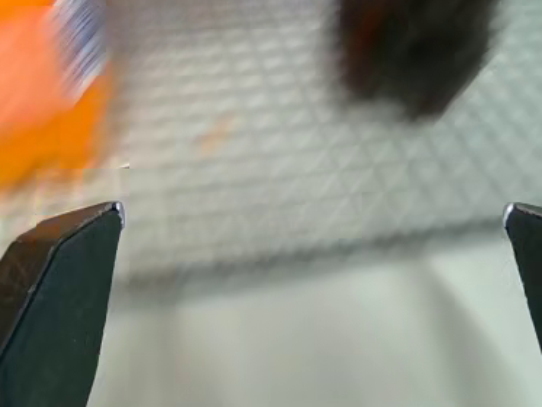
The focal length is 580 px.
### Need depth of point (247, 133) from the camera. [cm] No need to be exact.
Looks like 21 centimetres.

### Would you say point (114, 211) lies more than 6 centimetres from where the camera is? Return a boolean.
true

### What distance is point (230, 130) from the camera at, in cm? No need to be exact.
About 21 centimetres.

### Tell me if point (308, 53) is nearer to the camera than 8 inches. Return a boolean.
false

